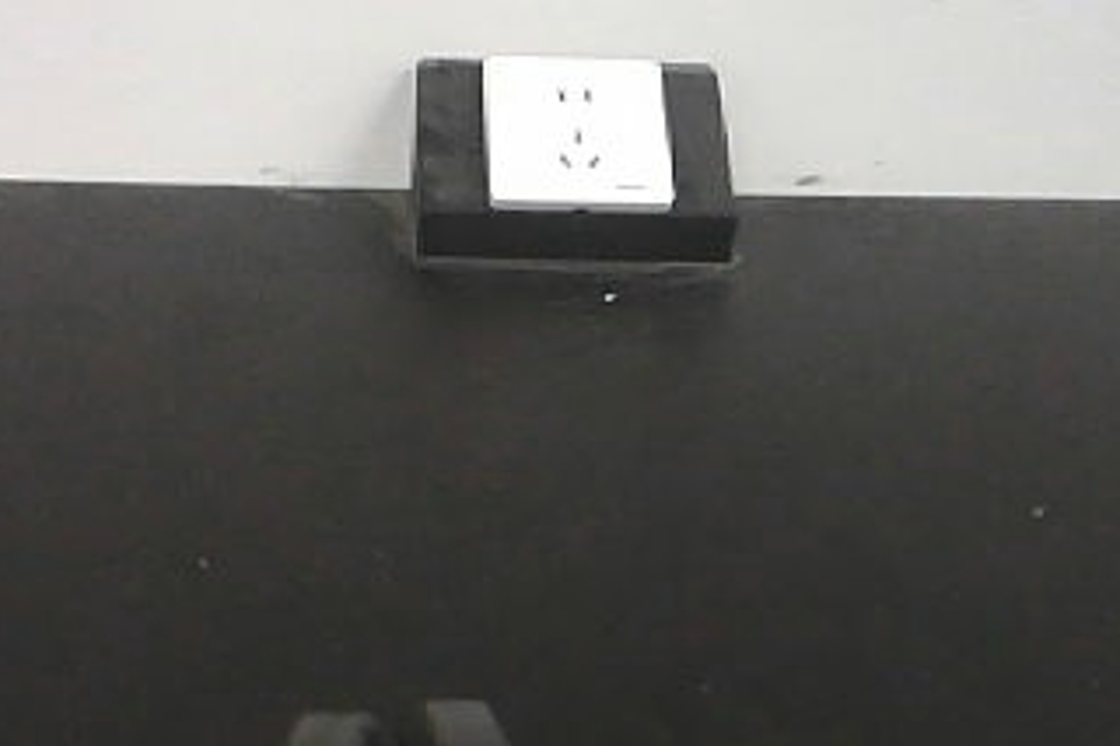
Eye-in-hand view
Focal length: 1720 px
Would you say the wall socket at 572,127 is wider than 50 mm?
yes
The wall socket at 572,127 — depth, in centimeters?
80.6
